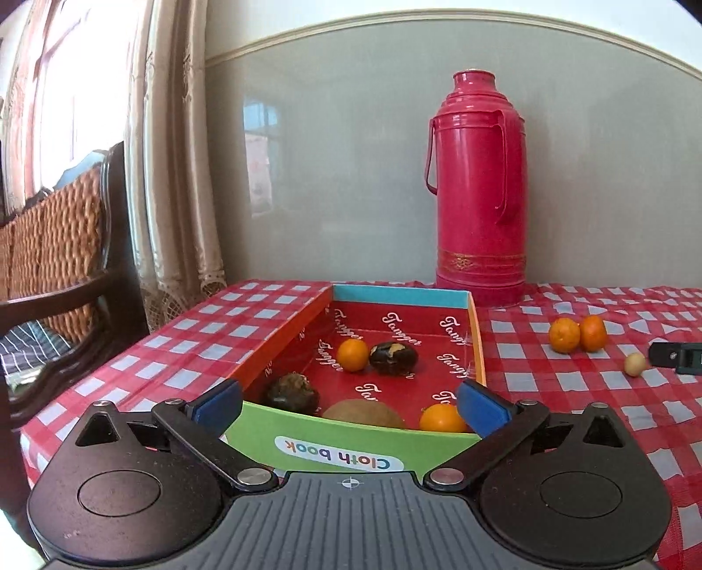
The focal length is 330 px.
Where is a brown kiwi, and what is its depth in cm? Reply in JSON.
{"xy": [363, 413], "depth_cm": 17.2}
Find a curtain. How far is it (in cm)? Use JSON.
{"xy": [175, 153], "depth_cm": 52.2}
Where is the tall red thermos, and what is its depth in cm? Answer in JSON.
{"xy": [479, 188], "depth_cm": 37.0}
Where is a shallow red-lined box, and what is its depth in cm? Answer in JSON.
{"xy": [342, 443], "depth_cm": 15.3}
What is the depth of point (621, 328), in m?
0.307
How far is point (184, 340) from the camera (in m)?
0.368
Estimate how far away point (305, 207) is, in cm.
58.7
